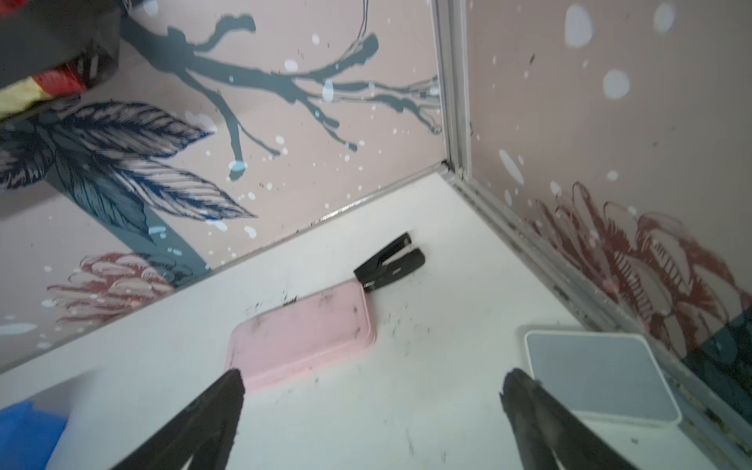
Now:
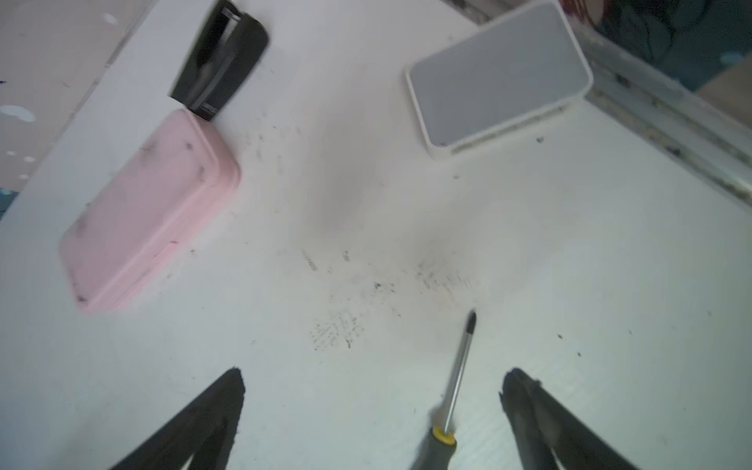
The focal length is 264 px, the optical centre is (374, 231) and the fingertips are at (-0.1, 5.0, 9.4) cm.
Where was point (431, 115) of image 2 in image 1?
[542, 377]
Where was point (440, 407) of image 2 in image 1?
out of view
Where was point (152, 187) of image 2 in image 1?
[318, 324]
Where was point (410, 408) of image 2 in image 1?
out of view
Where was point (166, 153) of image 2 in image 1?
[337, 306]
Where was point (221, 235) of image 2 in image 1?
[343, 379]
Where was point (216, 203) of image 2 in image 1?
[351, 353]
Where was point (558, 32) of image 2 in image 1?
[649, 365]
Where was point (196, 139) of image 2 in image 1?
[361, 307]
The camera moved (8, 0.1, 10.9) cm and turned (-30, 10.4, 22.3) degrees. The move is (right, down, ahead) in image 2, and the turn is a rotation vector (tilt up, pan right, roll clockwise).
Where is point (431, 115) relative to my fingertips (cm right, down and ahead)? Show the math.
Same point in image 1: (542, 377)
Lens distortion: small, but non-square pixels can throw off triangulation
Depth ≈ 18.4 cm
Right of the camera ≈ 3.9 cm
Down from the camera ≈ -7.6 cm
From the fingertips = (right, down, depth) − fingertips = (3.9, -7.6, 18.4) − (-0.1, 5.0, 9.4) = (4.0, -12.6, 9.0) cm
Would the fingertips close on that exact spot? no
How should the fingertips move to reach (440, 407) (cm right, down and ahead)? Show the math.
Same point in image 1: out of view, so can't triangulate
Depth ≈ 18.1 cm
Right of the camera ≈ 4.5 cm
Down from the camera ≈ 11.3 cm
From the fingertips = (right, down, depth) − fingertips = (4.5, 11.3, 18.1) − (-0.1, 5.0, 9.4) = (4.6, 6.3, 8.7) cm
Would the fingertips close on that exact spot? no
